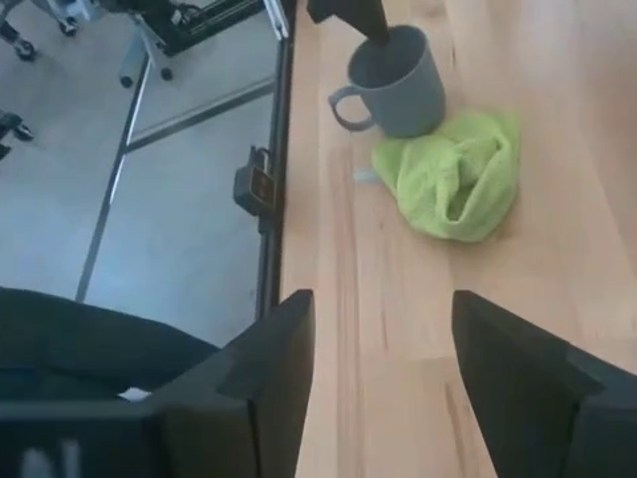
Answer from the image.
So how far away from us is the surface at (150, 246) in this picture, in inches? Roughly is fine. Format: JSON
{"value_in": 82}

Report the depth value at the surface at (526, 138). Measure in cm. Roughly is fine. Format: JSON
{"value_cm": 42}

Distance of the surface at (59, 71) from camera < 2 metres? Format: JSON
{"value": false}

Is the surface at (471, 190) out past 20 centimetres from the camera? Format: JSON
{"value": true}

